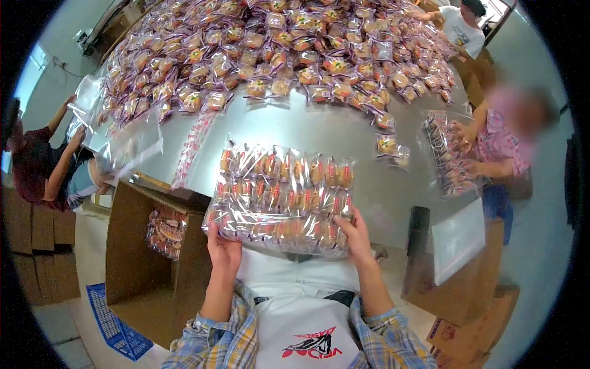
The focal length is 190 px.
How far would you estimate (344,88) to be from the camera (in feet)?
1.736

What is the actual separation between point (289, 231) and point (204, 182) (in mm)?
273

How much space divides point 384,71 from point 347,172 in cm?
48.4

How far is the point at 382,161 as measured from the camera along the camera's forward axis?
53.6cm

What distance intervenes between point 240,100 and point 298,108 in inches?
7.37

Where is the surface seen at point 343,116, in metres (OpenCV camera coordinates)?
(0.165, -0.211, 0.558)

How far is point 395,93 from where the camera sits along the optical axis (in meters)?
0.637

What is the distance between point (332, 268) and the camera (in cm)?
50.1

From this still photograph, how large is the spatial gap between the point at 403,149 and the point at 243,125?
50.1cm

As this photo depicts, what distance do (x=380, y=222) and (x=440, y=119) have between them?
18.31 inches

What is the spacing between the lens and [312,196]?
0.433m

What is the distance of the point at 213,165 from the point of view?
1.641ft

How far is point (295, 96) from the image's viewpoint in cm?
56.2

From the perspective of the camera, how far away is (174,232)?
663mm

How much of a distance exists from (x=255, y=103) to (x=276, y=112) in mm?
74

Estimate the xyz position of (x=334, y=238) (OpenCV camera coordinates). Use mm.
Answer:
(96, 124, 399)

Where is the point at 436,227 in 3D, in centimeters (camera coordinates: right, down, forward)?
(48.9, 15.0, 48.4)

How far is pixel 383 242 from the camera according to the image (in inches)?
19.48
